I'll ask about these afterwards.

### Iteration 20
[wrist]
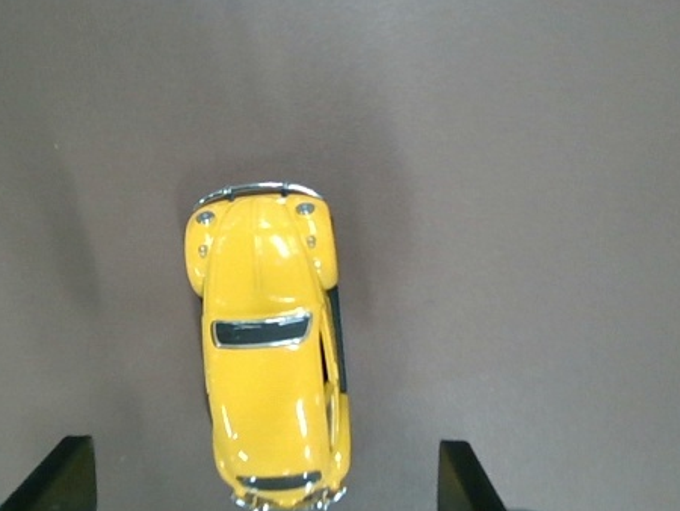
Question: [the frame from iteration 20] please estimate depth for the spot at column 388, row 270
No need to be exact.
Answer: 20 cm

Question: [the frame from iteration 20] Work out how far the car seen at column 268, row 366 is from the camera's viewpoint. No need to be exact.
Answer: 17 cm


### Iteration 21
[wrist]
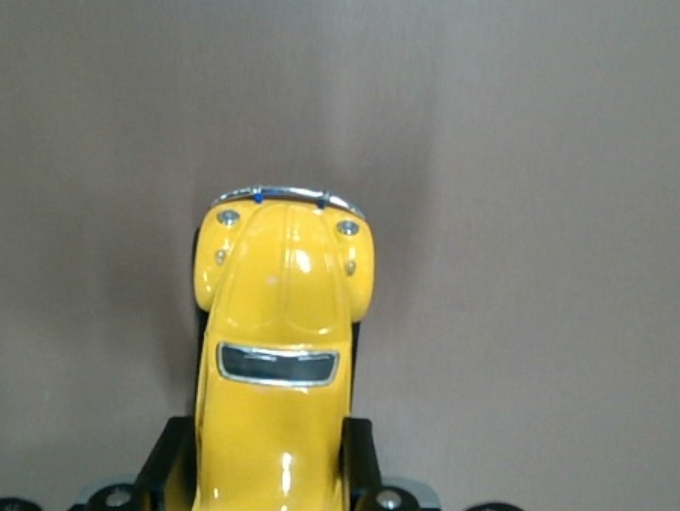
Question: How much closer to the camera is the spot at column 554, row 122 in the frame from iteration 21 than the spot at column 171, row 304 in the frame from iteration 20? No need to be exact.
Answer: 3 cm

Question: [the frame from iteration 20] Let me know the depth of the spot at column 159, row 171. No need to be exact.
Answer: 19 cm

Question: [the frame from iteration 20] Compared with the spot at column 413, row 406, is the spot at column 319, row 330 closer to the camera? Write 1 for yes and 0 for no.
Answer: 1

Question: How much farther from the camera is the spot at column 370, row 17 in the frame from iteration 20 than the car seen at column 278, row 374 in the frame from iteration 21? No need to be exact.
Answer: 4 cm

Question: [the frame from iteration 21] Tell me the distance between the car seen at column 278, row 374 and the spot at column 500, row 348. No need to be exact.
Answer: 8 cm

